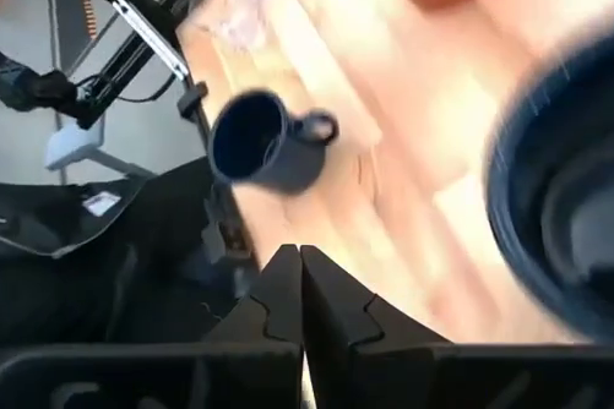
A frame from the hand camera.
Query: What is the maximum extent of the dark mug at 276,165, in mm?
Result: 124
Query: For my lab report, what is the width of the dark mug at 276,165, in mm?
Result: 77
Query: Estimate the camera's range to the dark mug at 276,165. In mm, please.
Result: 375
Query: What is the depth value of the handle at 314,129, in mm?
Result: 393
